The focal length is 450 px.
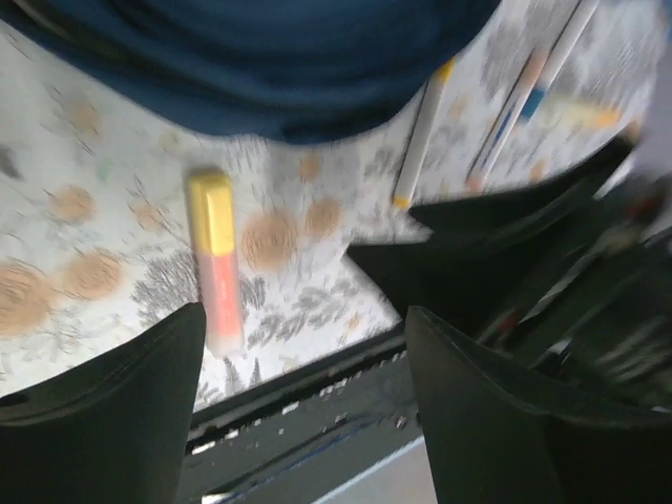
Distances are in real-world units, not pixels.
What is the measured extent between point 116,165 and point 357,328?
0.724 ft

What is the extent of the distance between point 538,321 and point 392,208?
0.582 feet

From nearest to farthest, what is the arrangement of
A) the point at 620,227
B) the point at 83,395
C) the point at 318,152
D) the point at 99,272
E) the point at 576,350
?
the point at 83,395 < the point at 620,227 < the point at 576,350 < the point at 99,272 < the point at 318,152

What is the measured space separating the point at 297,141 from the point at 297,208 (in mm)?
82

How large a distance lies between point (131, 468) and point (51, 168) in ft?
0.573

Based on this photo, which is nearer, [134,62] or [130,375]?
[130,375]

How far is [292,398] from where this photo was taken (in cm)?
35.1

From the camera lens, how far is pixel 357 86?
190 mm

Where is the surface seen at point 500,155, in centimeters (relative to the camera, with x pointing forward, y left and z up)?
(40.2, -14.3, 8.4)

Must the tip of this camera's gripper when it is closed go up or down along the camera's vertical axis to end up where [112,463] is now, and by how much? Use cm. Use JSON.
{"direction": "down", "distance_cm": 1.8}

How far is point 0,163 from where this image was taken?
0.640 ft

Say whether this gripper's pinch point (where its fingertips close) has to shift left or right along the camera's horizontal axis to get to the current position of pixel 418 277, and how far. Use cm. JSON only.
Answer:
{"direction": "right", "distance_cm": 4.7}

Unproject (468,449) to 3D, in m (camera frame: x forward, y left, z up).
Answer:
(0.093, -0.027, -0.041)

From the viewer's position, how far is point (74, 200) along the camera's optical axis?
0.713 feet

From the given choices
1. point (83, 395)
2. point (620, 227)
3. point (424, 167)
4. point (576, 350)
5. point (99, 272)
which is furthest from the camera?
point (424, 167)

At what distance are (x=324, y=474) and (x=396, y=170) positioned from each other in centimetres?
27.5

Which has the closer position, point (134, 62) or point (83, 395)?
point (83, 395)

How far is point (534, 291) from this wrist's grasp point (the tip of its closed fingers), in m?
0.087

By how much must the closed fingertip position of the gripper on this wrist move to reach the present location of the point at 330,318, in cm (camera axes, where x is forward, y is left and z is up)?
(19.8, -0.5, -3.1)

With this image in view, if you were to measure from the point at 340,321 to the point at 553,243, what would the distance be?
211mm

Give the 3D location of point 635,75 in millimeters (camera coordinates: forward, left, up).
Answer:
(491, -317, 187)

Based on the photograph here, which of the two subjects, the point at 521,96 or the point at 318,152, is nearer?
the point at 318,152

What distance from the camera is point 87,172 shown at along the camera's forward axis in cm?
21.7

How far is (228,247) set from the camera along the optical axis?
258 mm

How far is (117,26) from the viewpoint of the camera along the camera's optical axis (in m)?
0.140

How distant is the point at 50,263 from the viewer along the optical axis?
0.722ft

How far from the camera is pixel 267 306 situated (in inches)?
12.12
